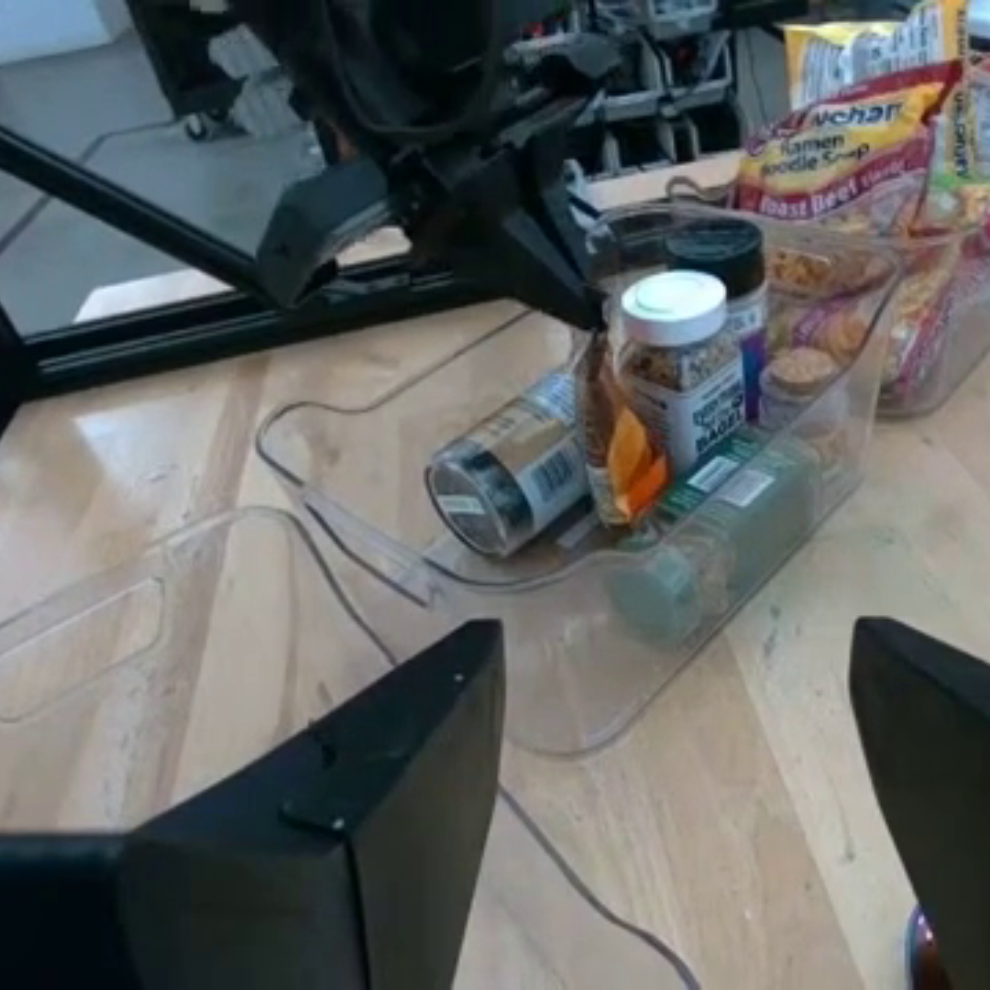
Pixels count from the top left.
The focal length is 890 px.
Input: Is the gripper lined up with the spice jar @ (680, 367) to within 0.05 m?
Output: yes
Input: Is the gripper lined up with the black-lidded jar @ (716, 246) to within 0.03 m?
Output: no
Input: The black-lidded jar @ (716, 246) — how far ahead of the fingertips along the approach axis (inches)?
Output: 12.4 in
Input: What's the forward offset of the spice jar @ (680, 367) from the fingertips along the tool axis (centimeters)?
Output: 26.8 cm
